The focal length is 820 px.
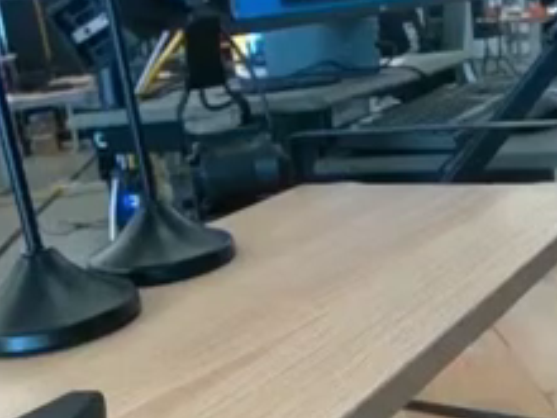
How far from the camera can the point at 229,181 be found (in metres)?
0.76

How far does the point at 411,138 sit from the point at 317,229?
20.25 inches

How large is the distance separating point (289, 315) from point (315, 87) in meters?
0.88

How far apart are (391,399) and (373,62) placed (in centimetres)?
105.0

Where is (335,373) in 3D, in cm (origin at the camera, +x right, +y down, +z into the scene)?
(1.7, 4.8, 23.5)

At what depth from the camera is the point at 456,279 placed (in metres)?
0.30

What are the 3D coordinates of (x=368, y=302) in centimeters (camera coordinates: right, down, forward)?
(3.2, 3.4, 29.0)

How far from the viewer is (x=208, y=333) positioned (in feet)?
0.93

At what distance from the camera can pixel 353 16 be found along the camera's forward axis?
1172mm

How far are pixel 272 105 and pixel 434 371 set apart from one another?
0.82 m

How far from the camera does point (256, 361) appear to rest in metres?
0.25

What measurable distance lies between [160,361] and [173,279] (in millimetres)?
85

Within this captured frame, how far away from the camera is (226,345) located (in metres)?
0.27

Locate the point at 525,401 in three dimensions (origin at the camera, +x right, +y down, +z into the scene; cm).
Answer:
(15.5, 12.1, 49.9)

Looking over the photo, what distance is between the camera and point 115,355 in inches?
10.72

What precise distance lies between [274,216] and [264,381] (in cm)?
20.9

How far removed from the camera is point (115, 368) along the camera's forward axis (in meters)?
0.26

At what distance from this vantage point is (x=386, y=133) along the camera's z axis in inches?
35.61
